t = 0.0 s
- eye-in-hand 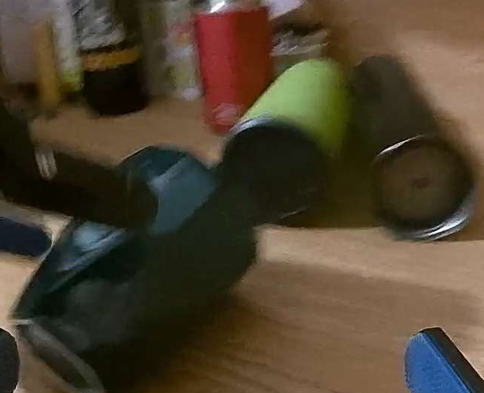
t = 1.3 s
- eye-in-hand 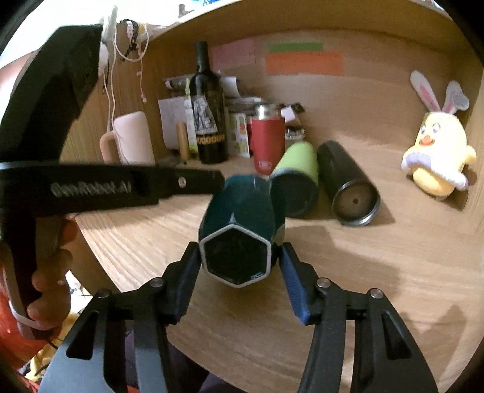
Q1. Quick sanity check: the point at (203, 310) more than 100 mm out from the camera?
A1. Yes.

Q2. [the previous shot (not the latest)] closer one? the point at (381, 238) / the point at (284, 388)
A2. The point at (284, 388).

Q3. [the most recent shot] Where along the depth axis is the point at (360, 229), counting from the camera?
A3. 193 mm.

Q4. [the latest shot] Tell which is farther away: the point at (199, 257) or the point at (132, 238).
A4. The point at (132, 238).

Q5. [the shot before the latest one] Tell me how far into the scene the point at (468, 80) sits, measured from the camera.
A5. 455 mm.

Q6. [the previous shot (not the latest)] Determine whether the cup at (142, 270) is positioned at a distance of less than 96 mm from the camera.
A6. No.

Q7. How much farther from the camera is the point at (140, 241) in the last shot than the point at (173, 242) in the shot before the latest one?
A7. 52 mm.

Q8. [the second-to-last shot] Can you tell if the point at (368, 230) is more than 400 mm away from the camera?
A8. No.

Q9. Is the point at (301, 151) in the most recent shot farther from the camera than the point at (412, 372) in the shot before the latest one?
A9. Yes.

